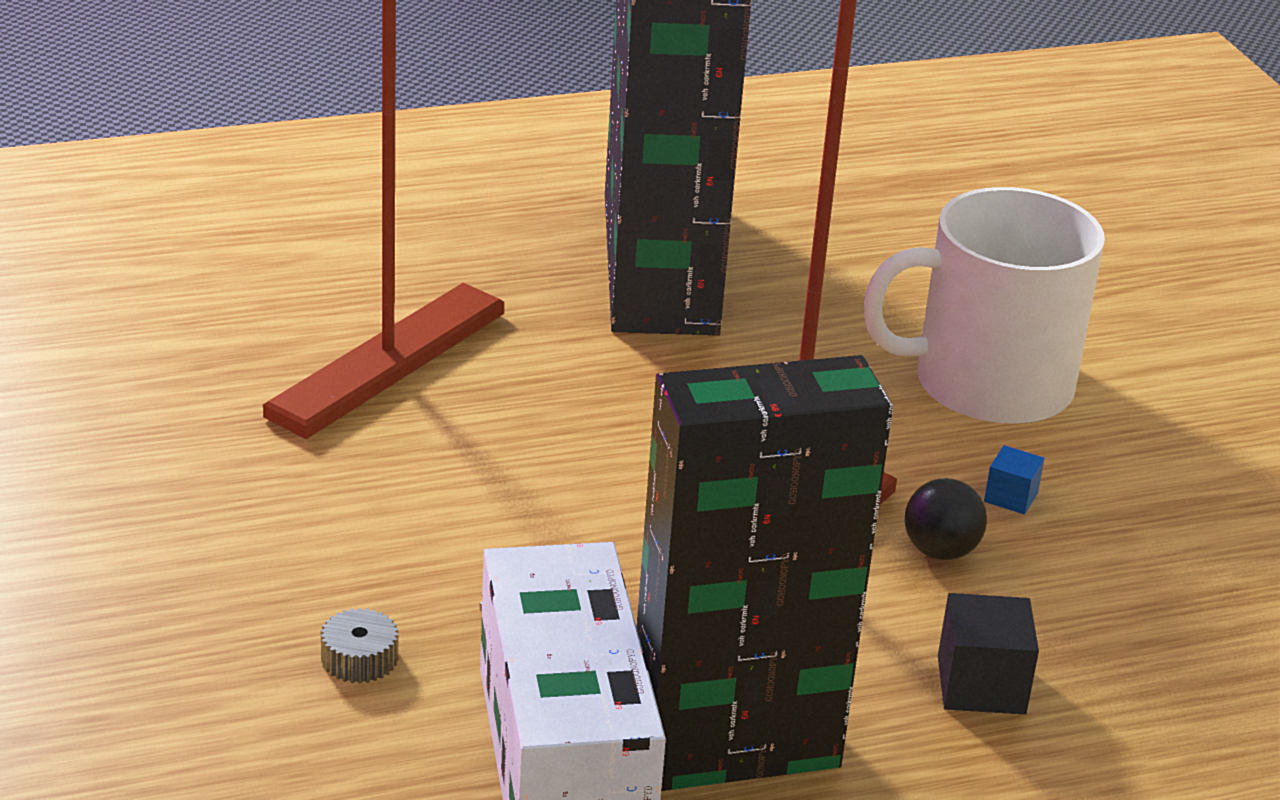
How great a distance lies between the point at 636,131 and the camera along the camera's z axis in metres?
1.268

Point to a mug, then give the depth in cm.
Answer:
(997, 310), 125.1 cm

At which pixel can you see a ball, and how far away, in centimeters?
[945, 519], 116.0 centimeters

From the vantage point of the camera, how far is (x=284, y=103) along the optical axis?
312.4 cm

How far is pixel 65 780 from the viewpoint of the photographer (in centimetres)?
102.2

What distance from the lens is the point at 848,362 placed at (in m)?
0.972

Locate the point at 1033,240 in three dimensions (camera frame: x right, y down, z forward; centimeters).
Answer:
(21.3, -8.6, 131.7)

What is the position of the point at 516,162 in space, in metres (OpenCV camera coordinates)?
(-0.076, -0.146, 1.493)

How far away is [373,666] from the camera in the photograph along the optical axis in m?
1.081

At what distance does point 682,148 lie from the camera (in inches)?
50.19

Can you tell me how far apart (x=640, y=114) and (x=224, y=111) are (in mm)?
1921

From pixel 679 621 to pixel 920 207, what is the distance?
555mm

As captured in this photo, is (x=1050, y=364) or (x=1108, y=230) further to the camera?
(x=1108, y=230)

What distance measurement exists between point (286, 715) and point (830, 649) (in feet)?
0.793

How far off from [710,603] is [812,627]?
0.049 m

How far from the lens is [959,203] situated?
4.242 feet

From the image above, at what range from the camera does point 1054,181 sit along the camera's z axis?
1515mm

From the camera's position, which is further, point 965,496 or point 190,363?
point 190,363

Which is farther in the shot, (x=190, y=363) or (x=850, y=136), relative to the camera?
(x=850, y=136)
